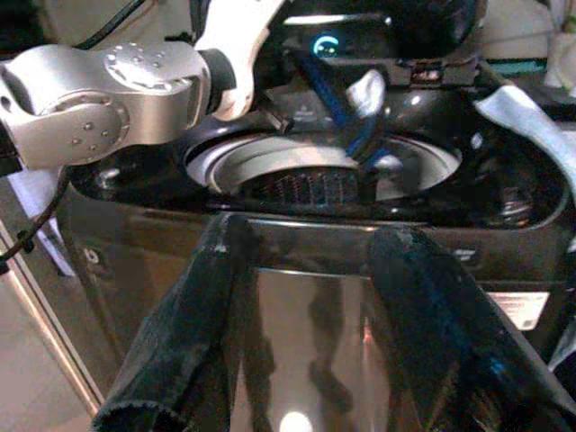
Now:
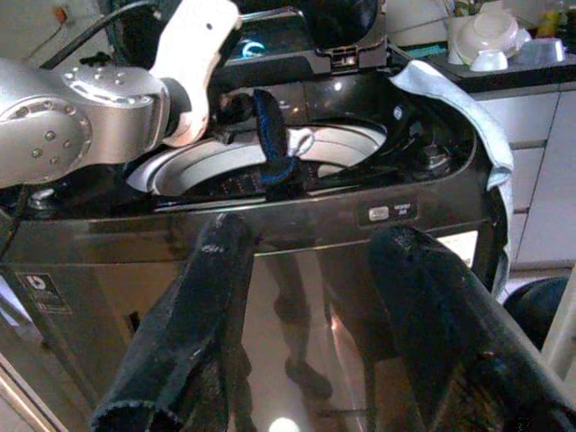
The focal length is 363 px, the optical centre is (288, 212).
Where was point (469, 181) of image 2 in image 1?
[548, 238]
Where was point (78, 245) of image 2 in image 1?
[132, 228]
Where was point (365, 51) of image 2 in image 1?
[452, 67]
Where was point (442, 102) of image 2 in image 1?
[533, 140]
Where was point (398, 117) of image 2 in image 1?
[476, 145]
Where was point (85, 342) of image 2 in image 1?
[125, 317]
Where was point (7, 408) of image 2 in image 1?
[52, 358]
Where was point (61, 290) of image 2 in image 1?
[111, 266]
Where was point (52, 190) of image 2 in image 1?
[118, 170]
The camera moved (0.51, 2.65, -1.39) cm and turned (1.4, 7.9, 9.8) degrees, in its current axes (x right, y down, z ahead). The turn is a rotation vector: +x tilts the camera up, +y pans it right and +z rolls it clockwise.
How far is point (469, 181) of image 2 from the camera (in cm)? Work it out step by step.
Same point in image 1: (548, 238)
Lens distortion: small
Without the rotation = (548, 238) rotated by (-1.4, -7.9, -9.8) degrees = (480, 207)
Shift in y = 207 - 181 = 26 px
Pixels from centre = 207 - 212 = -5 px
Depth = (focal length * move down - pixels from centre * move ahead) / shift = (363 * 2.65 - (-5) * (-1.39)) / 26 = (961.95 - 6.95) / 26 = 955 / 26 = 36.7 cm
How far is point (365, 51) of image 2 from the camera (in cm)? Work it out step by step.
Same point in image 1: (452, 67)
Lens distortion: small
Without the rotation = (452, 67) rotated by (-1.4, -7.9, -9.8) degrees = (370, 63)
Shift in y = 63 - 51 = 12 px
Pixels from centre = 63 - 212 = -149 px
Depth = (focal length * move down - pixels from centre * move ahead) / shift = (363 * 2.65 - (-149) * (-1.39)) / 12 = (961.95 - 207.11) / 12 = 754.84 / 12 = 62.9 cm
